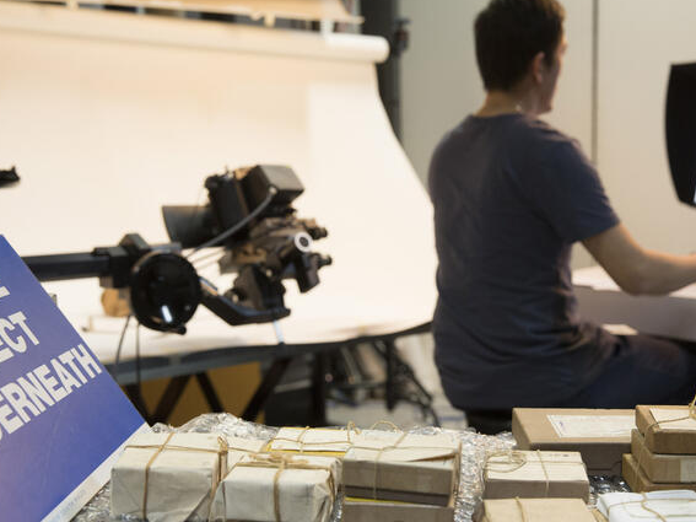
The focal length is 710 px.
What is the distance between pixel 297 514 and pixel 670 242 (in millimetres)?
2304

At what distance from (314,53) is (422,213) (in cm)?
72

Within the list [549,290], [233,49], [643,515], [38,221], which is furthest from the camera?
[233,49]

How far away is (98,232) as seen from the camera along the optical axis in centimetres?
214

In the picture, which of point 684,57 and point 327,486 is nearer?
point 327,486

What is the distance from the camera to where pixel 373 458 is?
28.4 inches

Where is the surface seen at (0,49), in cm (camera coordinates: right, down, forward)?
(-105, -64, 220)

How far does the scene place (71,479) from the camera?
31.5 inches

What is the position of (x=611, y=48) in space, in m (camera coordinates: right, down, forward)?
(1.03, -0.83, 2.72)

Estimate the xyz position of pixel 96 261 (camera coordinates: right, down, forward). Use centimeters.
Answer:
(-49, 0, 142)

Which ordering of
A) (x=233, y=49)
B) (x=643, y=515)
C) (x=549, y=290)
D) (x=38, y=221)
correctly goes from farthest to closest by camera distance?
(x=233, y=49) → (x=38, y=221) → (x=549, y=290) → (x=643, y=515)

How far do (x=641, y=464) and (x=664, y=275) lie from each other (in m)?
0.81

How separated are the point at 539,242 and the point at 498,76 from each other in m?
0.39

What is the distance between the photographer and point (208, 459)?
0.78m

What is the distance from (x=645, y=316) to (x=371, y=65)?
1514 millimetres

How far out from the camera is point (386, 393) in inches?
117

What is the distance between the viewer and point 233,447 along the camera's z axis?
0.84 meters

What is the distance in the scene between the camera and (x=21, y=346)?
853mm

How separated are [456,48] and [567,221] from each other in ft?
5.91

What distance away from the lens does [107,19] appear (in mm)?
2274

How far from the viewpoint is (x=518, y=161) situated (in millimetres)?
1416

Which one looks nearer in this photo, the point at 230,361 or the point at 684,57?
the point at 230,361

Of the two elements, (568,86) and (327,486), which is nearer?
(327,486)
